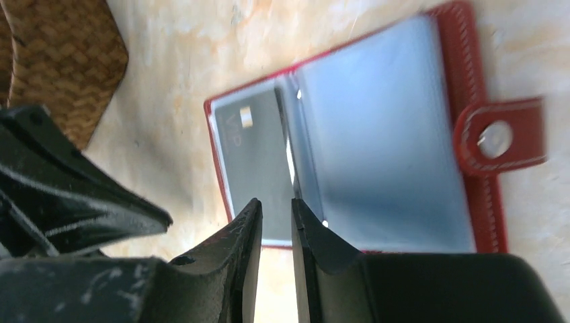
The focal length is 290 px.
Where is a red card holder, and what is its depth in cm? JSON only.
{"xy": [480, 116], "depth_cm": 9.9}
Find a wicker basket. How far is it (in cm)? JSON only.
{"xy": [64, 56], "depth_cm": 23.1}
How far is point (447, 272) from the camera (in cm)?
3.3
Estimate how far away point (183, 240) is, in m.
0.257
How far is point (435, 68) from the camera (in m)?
0.112
